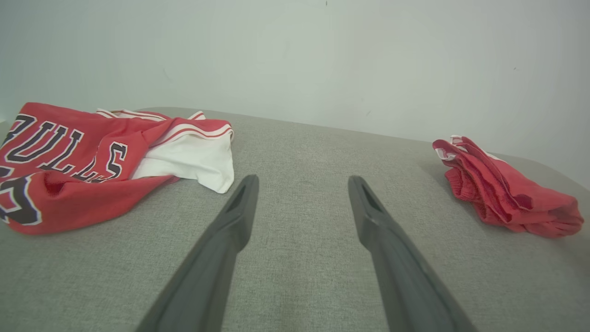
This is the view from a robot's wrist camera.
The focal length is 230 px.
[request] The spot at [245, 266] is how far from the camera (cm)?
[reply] about 19.3 cm
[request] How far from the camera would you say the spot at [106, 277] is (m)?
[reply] about 0.171 m
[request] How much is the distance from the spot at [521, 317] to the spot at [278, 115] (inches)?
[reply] about 24.4 in
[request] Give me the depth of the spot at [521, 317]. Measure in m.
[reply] about 0.190 m
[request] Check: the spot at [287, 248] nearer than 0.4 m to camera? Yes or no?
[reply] yes
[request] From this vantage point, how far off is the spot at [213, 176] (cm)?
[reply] about 25.5 cm
